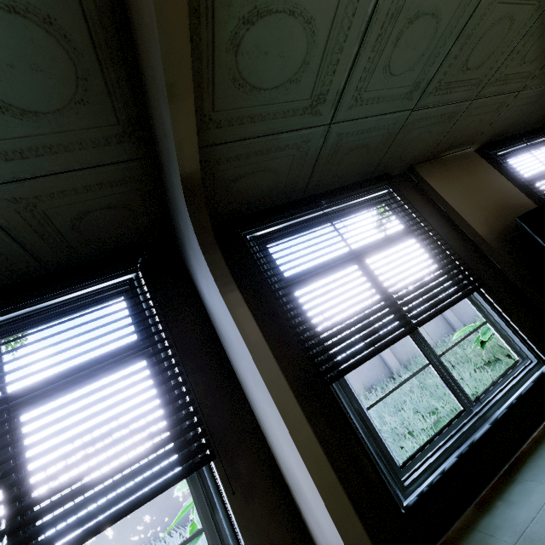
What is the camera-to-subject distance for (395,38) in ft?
6.02

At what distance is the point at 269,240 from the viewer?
2600 mm

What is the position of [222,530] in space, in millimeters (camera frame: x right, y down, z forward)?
(-286, 1480, 1565)

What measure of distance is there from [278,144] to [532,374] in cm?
301

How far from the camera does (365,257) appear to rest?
9.01ft

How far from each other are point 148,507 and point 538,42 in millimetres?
10036

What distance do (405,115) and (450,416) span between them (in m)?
4.14

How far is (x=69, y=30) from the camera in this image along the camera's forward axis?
1.06 metres

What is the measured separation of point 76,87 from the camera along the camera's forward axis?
4.00 feet

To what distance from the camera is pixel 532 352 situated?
2.55 metres

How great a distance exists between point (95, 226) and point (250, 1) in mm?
1596

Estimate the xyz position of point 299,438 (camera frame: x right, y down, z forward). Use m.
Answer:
(0.12, 0.72, 1.18)

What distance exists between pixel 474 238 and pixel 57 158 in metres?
3.91

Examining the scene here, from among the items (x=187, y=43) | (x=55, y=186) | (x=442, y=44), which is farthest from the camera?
(x=442, y=44)

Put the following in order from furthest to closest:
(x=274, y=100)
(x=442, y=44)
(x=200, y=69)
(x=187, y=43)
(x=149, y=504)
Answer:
1. (x=149, y=504)
2. (x=442, y=44)
3. (x=274, y=100)
4. (x=200, y=69)
5. (x=187, y=43)

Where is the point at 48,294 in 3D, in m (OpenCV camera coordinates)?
(-1.65, 0.16, 2.02)

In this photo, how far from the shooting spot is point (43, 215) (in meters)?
1.64

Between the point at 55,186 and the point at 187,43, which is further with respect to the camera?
the point at 55,186

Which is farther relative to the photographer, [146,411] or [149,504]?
[149,504]

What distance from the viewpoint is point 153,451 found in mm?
1651

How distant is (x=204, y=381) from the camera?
1948 millimetres

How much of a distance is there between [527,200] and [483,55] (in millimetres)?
2165
